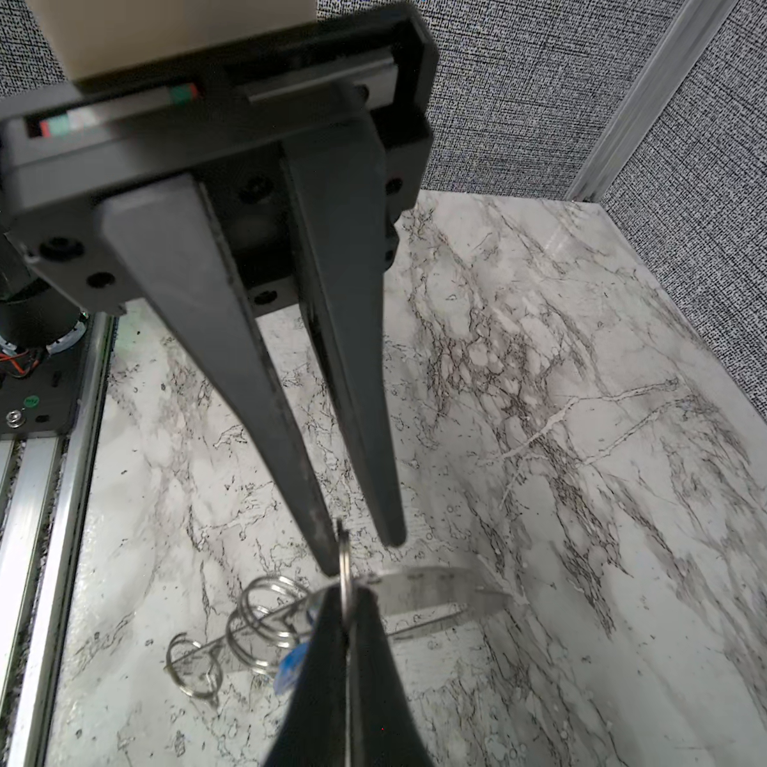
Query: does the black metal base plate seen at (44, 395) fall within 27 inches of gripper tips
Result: yes
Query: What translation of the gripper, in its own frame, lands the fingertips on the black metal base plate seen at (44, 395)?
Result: 9.6 inches to the left, 3.4 inches down, 9.5 inches forward
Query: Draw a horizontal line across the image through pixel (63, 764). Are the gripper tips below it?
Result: no
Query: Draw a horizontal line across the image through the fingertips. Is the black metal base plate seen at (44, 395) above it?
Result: yes
